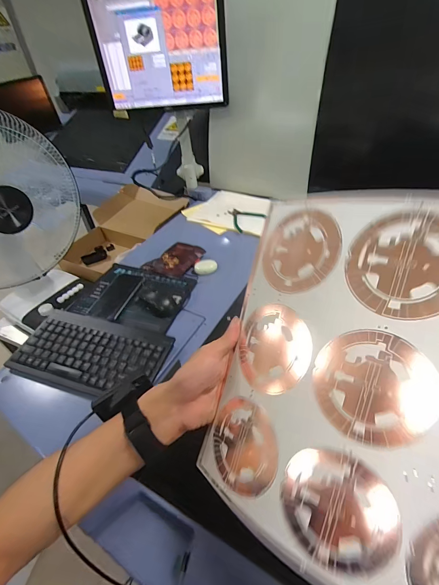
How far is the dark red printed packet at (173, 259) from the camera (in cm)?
81.6
